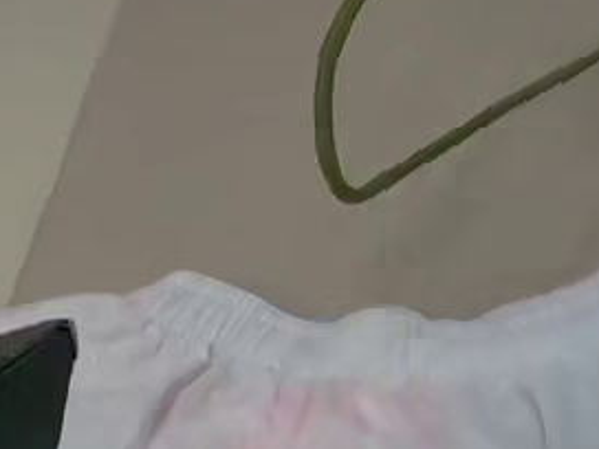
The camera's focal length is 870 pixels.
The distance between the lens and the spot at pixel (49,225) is 416 mm.
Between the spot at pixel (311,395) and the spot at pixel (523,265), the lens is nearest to the spot at pixel (311,395).
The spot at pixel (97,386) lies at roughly 291 mm from the camera.
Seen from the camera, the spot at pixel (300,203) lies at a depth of 384 mm.
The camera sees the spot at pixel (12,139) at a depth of 480 mm.
